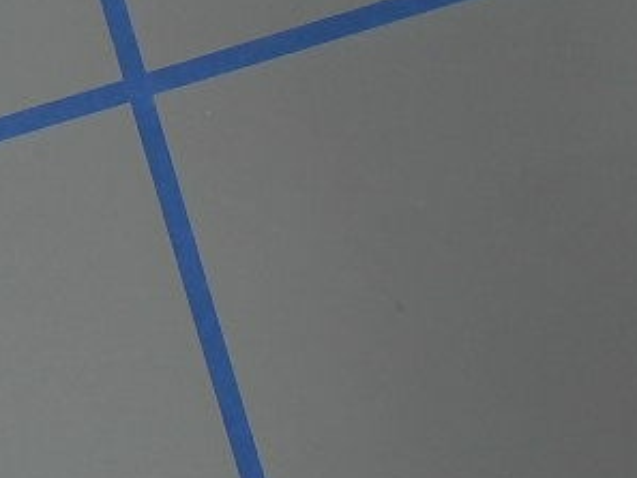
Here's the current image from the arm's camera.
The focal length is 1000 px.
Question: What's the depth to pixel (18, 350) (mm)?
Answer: 411 mm

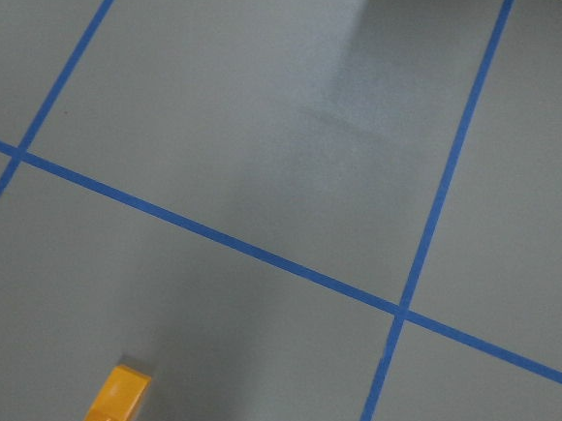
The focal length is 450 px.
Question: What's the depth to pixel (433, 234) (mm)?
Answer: 445 mm

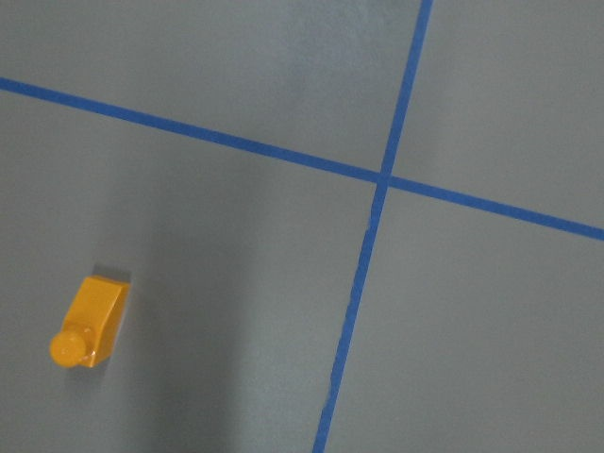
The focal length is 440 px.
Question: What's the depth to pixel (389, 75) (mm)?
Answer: 386 mm

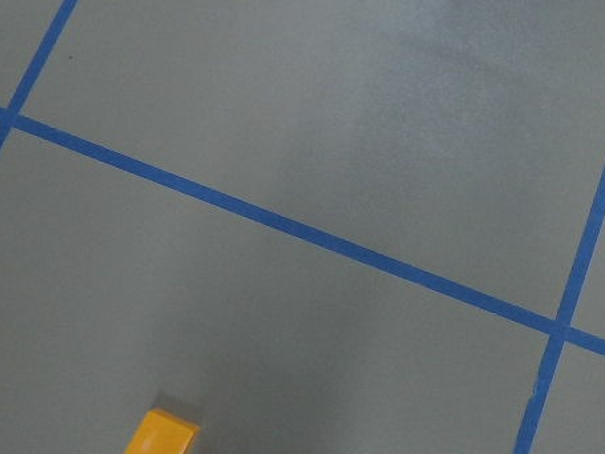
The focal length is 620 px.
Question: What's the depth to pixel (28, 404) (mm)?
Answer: 402 mm

